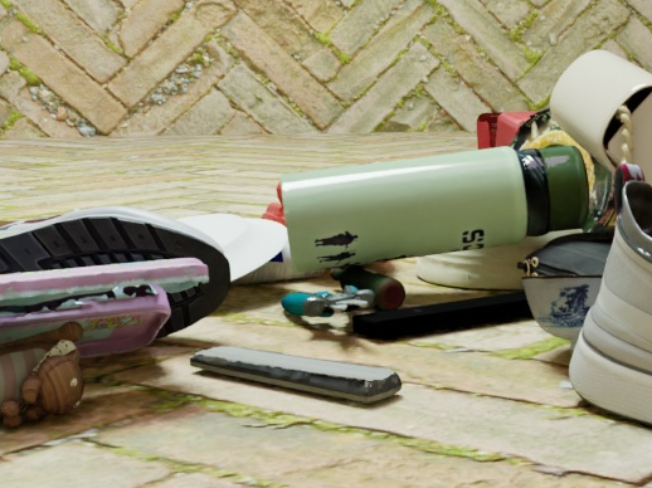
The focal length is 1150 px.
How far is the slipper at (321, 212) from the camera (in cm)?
104.7
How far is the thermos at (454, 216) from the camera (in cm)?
88.2
